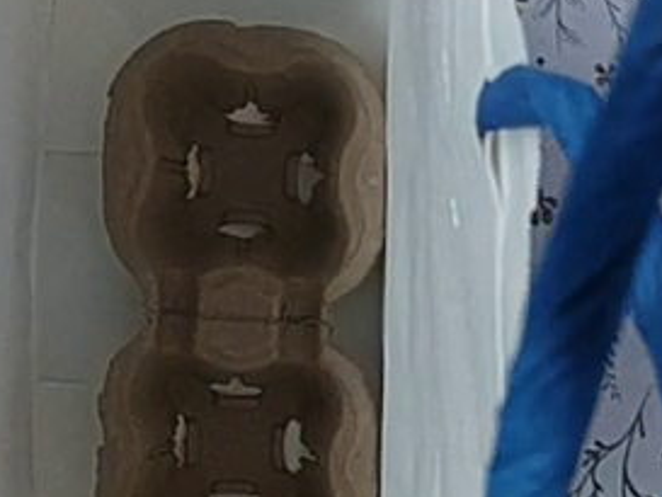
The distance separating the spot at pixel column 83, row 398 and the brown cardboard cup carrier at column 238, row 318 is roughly 92 mm.
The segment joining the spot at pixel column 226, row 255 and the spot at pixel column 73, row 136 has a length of 92 mm.
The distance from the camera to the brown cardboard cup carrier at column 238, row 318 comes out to 298 mm.
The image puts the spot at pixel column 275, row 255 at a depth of 304 mm.
